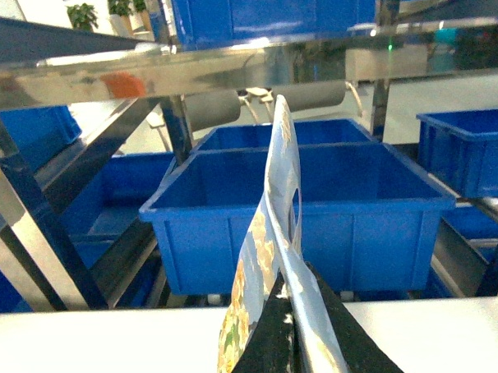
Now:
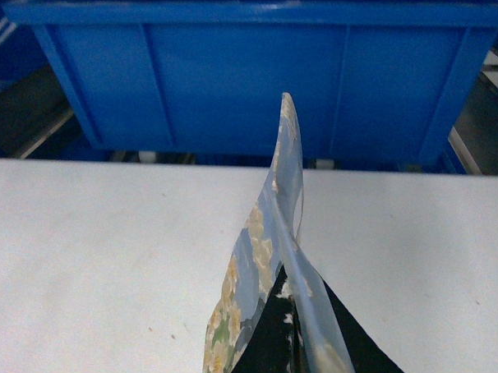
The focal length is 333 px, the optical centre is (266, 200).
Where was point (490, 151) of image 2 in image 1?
[460, 273]
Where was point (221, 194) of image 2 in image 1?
hidden
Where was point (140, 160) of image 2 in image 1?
[208, 302]
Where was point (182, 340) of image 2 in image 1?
out of view
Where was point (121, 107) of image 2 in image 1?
[201, 265]
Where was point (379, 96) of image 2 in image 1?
[378, 248]
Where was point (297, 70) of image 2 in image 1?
[325, 237]
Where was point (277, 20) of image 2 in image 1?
[311, 212]
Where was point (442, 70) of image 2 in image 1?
[414, 231]
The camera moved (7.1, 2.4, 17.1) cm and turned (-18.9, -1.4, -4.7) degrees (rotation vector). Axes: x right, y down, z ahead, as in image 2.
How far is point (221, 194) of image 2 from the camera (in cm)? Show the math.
In image 1: hidden, so can't triangulate
Depth ≈ 31.1 cm
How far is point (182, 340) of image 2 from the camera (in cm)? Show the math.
In image 1: out of view, so can't triangulate
Depth ≈ 22.6 cm
